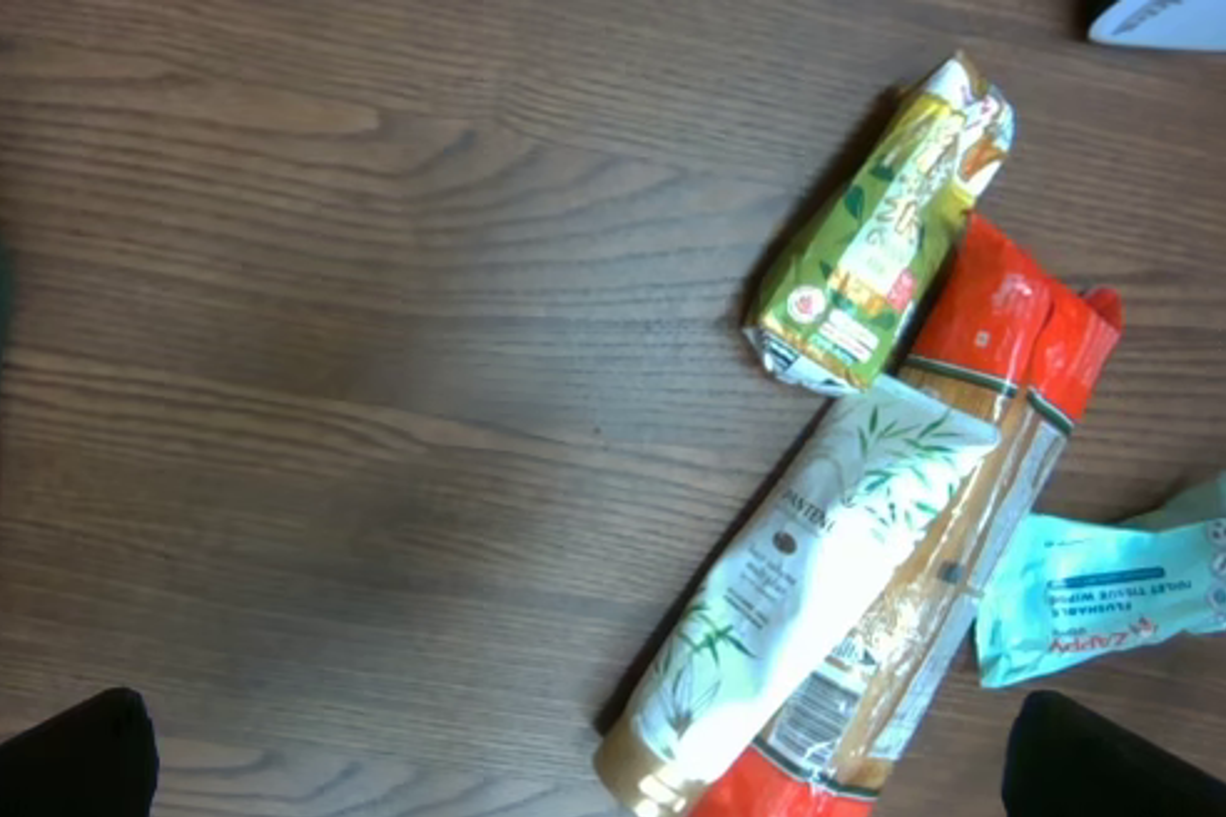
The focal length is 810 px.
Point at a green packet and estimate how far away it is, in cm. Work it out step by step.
Location: (853, 272)
Edges: (789, 382), (971, 67)
Apparent span = √((971 - 789)² + (382 - 67)²) = 364 px
Physical span ≈ 13.9 cm
Distance = focal length × physical span / apparent span = 810 × 13.9 / 364 = 30.9 cm
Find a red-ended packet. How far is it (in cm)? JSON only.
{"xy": [1015, 344], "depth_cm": 32.3}
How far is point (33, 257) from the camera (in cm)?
33.5
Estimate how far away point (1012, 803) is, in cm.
8.8
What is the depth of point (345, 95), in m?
0.337
